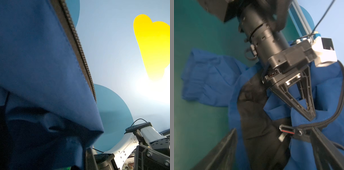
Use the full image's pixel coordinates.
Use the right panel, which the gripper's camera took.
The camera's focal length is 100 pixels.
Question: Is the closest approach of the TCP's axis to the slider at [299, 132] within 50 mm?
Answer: no

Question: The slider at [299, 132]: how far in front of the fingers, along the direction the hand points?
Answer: Along the gripper's pointing direction, the slider at [299, 132] lies ahead of the fingertips by 3.0 cm.

